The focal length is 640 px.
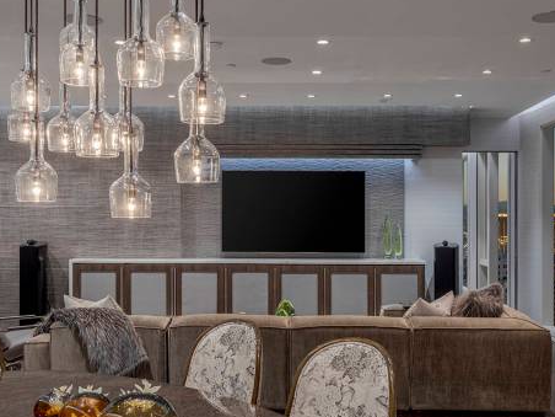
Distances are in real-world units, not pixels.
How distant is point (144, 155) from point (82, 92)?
4.56ft

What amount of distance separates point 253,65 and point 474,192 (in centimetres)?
468

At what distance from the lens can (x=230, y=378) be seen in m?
2.57

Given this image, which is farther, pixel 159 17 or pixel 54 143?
pixel 159 17

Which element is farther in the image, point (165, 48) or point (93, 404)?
point (165, 48)

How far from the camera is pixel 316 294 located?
738 centimetres

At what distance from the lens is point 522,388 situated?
416 cm

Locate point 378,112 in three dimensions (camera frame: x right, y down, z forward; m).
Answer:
(1.22, -1.16, 7.65)

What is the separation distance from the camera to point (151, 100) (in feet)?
23.3

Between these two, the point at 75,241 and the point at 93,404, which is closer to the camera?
the point at 93,404

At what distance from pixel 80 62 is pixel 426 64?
377 cm

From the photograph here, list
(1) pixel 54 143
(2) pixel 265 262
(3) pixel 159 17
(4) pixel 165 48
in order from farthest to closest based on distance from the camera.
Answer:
(2) pixel 265 262 → (3) pixel 159 17 → (1) pixel 54 143 → (4) pixel 165 48

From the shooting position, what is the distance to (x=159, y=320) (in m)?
4.19

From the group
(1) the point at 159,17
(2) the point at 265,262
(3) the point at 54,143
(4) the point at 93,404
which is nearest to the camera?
(4) the point at 93,404

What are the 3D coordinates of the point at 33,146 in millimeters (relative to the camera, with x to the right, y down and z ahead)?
(-929, -234, 2451)

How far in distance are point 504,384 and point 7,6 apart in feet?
13.0

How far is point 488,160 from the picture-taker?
8511 millimetres

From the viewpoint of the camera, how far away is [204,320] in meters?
4.12

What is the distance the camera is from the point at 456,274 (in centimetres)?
743

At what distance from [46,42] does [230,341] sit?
315cm

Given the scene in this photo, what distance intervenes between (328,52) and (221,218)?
136 inches

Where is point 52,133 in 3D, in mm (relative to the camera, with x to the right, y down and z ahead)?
(-941, -313, 2684)

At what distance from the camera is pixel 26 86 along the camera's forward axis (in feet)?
7.91
